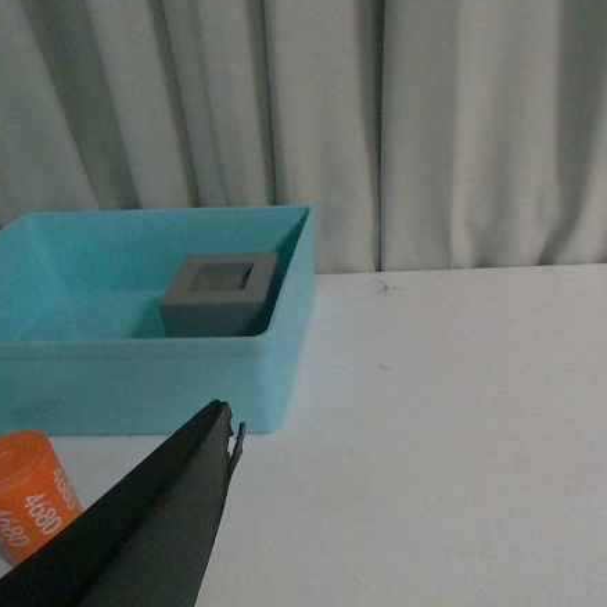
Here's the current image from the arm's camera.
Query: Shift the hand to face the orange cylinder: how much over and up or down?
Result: left: 22.5 centimeters, then down: 19.1 centimeters
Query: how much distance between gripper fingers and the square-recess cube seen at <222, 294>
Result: 40.7 centimeters
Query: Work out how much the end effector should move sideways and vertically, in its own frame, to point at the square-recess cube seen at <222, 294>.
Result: left: 15.2 centimeters, then down: 18.0 centimeters
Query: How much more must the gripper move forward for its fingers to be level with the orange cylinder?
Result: 14.0 centimeters
